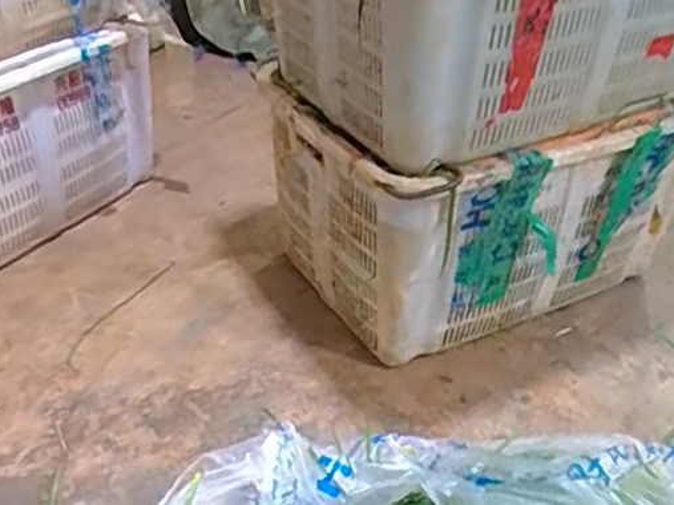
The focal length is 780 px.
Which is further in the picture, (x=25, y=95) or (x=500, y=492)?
(x=25, y=95)

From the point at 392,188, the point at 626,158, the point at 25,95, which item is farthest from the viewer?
the point at 25,95

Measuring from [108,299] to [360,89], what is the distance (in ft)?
2.06

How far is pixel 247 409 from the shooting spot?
3.858 feet

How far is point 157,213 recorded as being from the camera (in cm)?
161.7

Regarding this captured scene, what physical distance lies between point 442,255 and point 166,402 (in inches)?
18.75

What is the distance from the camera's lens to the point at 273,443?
94.1 cm

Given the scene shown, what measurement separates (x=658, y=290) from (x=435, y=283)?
0.55 metres

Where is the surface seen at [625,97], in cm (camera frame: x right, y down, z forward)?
(42.6, -22.9, 115.2)

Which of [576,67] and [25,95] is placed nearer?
[576,67]

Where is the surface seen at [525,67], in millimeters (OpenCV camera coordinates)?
(243, -239, 1006)

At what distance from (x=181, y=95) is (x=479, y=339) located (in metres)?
0.82

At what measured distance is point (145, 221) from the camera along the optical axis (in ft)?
5.20

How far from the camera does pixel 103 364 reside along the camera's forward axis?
1256 millimetres

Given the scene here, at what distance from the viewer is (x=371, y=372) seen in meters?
1.25

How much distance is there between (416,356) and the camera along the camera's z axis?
125.7 cm

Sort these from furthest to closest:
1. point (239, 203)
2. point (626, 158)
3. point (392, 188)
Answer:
1. point (239, 203)
2. point (626, 158)
3. point (392, 188)

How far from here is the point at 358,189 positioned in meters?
1.07

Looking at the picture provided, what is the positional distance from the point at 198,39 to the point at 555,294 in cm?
149.0

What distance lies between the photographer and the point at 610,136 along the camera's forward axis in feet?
3.80

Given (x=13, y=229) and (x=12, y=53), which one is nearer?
(x=12, y=53)

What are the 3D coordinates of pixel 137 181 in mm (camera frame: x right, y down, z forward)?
(-424, -151, 1657)

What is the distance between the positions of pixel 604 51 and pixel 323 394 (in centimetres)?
64.2
